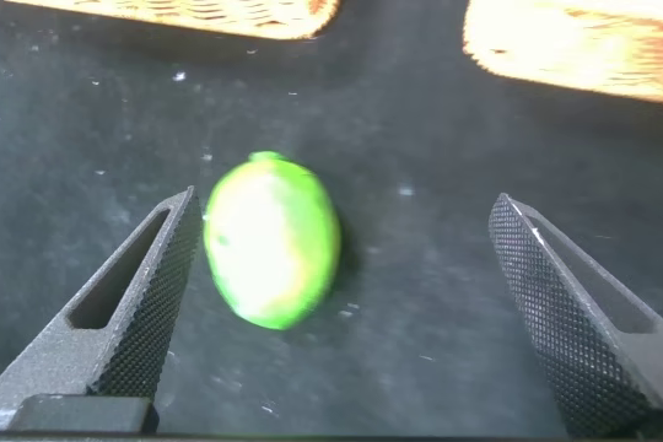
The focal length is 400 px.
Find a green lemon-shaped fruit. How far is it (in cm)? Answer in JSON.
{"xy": [270, 228], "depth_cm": 17.1}
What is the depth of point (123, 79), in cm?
26.1
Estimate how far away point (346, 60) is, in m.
0.23
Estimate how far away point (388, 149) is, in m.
0.22
